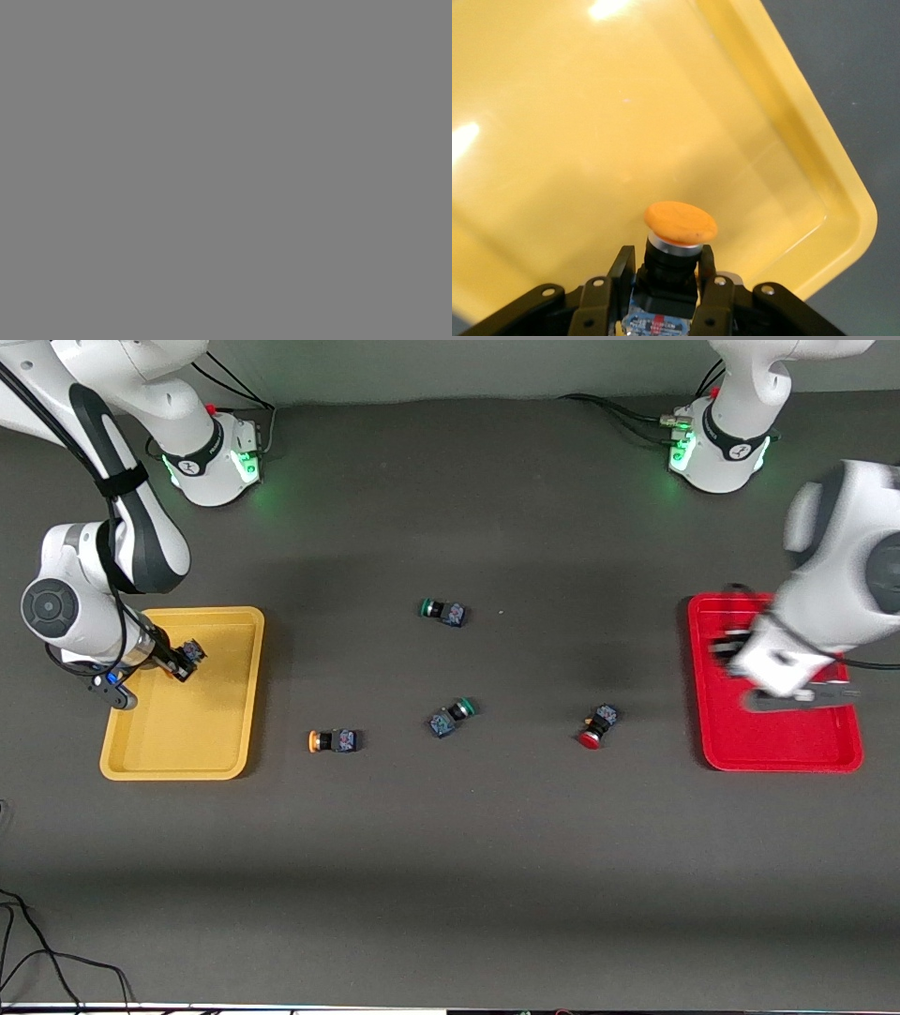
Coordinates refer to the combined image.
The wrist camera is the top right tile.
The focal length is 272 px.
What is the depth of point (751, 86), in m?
0.191
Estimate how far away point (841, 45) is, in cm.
19.4
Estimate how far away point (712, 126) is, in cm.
19.5
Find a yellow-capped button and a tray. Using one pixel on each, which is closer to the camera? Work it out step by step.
Yellow-capped button: pixel (681, 223), depth ≈ 13.8 cm
Tray: pixel (627, 105), depth ≈ 18.2 cm
Comparison: 13.8 < 18.2
Closer: yellow-capped button
